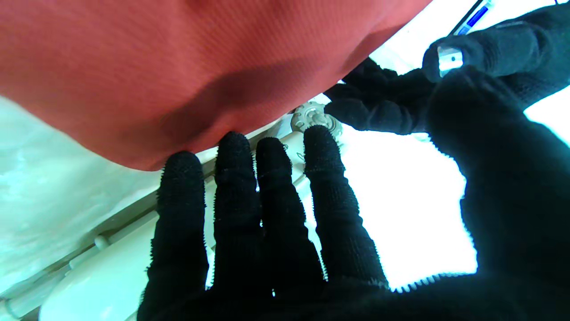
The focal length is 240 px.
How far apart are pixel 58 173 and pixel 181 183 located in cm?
6.0

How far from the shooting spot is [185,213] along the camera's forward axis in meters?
0.097

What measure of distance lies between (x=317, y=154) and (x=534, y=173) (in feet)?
0.241

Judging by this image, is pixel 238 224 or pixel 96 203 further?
pixel 96 203

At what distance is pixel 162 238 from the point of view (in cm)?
9.2

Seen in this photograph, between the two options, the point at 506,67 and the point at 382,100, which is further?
the point at 382,100

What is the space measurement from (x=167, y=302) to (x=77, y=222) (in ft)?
0.363

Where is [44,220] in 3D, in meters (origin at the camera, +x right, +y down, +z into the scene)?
(-0.124, 0.031, 0.123)

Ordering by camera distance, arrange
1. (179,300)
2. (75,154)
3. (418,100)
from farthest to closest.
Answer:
(418,100), (75,154), (179,300)

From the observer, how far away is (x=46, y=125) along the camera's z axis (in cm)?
8.8

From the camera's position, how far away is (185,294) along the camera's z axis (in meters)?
0.077

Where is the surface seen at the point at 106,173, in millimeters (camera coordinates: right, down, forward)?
(-97, 7, 130)

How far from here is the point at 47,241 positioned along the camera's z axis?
0.136 meters

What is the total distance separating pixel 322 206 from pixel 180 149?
6.9cm

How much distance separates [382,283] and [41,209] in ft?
0.514

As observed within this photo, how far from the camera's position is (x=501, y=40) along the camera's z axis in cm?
12.7

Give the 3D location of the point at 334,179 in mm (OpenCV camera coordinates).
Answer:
(22, 9, 109)

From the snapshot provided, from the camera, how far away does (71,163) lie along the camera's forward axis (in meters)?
0.109

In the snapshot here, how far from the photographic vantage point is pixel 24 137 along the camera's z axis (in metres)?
0.086

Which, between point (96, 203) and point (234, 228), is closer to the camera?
point (234, 228)

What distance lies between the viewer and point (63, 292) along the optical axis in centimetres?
13.2

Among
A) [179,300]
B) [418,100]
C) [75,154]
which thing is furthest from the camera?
[418,100]
